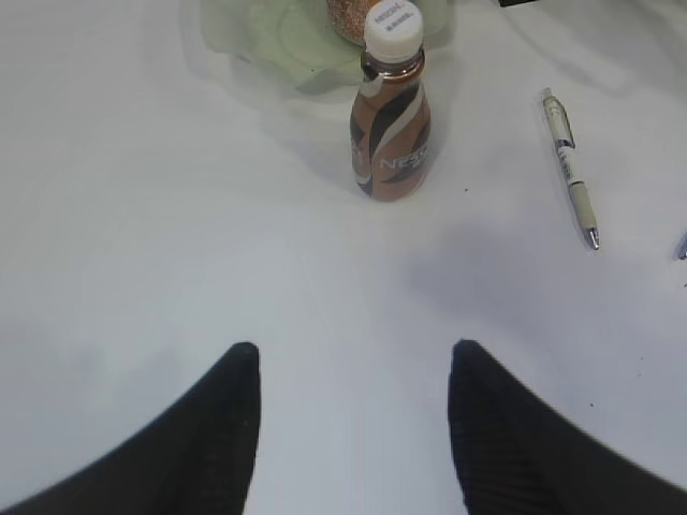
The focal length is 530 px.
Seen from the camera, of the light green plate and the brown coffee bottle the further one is the light green plate.
